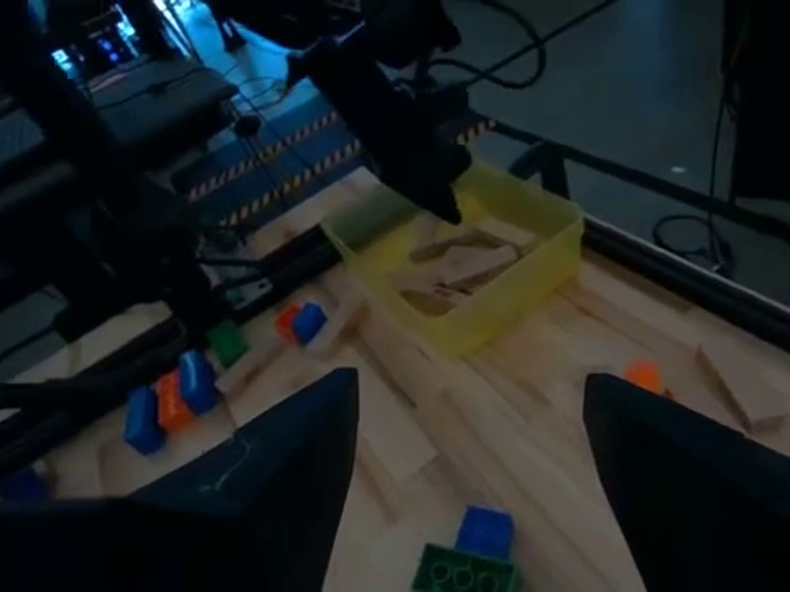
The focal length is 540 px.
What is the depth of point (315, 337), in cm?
56.2
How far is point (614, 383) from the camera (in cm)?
9.8
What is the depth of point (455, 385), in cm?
48.1
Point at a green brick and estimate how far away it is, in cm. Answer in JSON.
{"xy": [227, 342], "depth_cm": 59.0}
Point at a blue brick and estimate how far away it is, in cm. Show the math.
Position in the image: (486, 527)
Edges: (461, 527), (512, 538)
Size in pixels = sqrt((512 - 461)^2 + (538 - 527)^2) = 52 px
Actual size ≈ 3.5 cm
Distance = focal length * actual size / size in pixels = 540 * 3.5 / 52 = 36.3 cm
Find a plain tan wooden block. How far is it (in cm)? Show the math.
Position in the image: (754, 400)
Edges: (712, 340), (775, 428)
Size in pixels = sqrt((775 - 712)^2 + (428 - 340)^2) = 108 px
Actual size ≈ 7.8 cm
Distance = focal length * actual size / size in pixels = 540 * 7.8 / 108 = 39.0 cm
